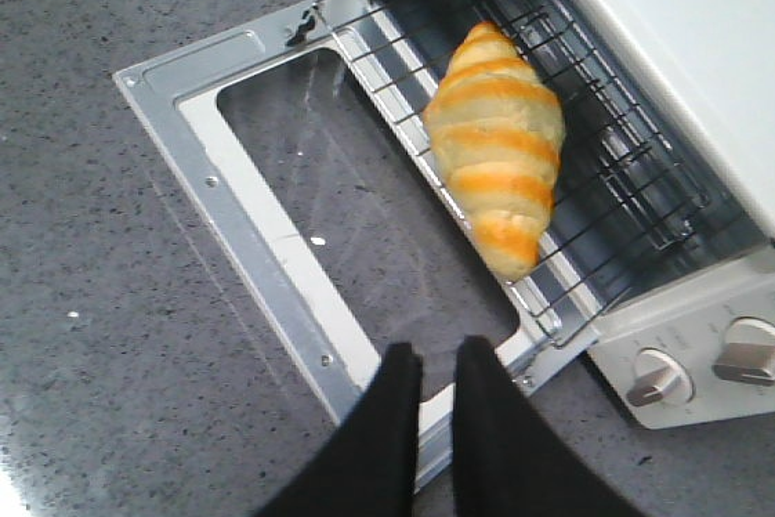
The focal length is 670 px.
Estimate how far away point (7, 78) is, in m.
0.400
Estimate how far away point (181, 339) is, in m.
0.376
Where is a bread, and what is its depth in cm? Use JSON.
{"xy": [500, 159], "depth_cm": 35.6}
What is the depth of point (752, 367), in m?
0.306
